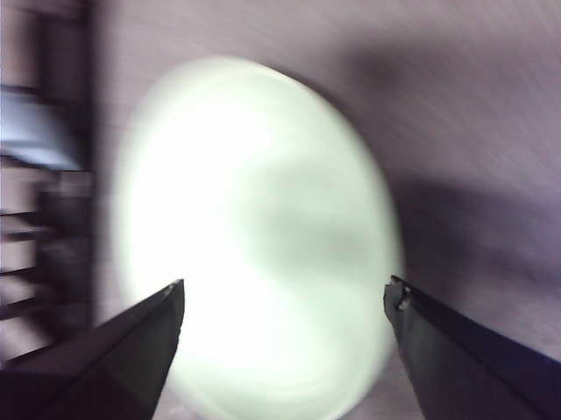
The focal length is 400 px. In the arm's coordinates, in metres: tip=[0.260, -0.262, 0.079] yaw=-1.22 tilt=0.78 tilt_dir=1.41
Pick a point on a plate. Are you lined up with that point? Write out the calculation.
Plate: at (255, 237)
Going straight down, the gripper lands at: (380, 268)
Gap right in the image: about -0.081 m
Gap up in the image: about 0.012 m
Image right, in the arm's axes = (cos(yaw), sin(yaw)) = (cos(-1.22), sin(-1.22)) = (0.344, -0.939)
Image up, in the arm's axes = (-sin(yaw), cos(yaw)) = (0.939, 0.344)
Move = gap right * image right + gap up * image up = -0.081 * (0.344, -0.939) + 0.012 * (0.939, 0.344) = (-0.017, 0.080) m
Goal = tip + move = (0.260, -0.262) + (-0.017, 0.080) = (0.243, -0.182) m
Distance to move = sqrt((-0.017)^2 + 0.080^2) = 0.082 m
Lined up (within 0.02 m)? 0.082 >= 0.02, so no
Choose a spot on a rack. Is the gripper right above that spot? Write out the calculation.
Rack: at (44, 220)
Going straight down, the gripper lands at: (380, 268)
Gap right in the image: about -0.331 m
Gap up in the image: about 0.019 m
Image right, in the arm's axes = (cos(yaw), sin(yaw)) = (cos(-1.22), sin(-1.22)) = (0.344, -0.939)
Image up, in the arm's axes = (-sin(yaw), cos(yaw)) = (0.939, 0.344)
Move = gap right * image right + gap up * image up = -0.331 * (0.344, -0.939) + 0.019 * (0.939, 0.344) = (-0.096, 0.317) m
Goal = tip + move = (0.260, -0.262) + (-0.096, 0.317) = (0.164, 0.055) m
Distance to move = sqrt((-0.096)^2 + 0.317^2) = 0.331 m
Lined up (within 0.02 m)? 0.331 >= 0.02, so no
